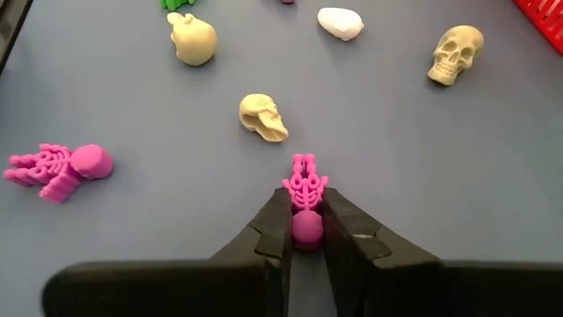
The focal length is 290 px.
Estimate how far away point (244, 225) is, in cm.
10.7
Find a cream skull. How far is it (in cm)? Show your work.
Position in the image: (263, 118)
Opposite edges: (250, 94), (271, 142)
Span in the image = √((271 − 250)² + (142 − 94)²) = 52 px
Physical span ≈ 2.2 cm
Distance from the camera = focal length × physical span ÷ span in the image = 290 × 2.2 ÷ 52 = 12.3 cm
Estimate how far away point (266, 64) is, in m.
0.15
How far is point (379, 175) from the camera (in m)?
0.12
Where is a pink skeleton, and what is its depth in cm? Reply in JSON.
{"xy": [306, 198], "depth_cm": 10.3}
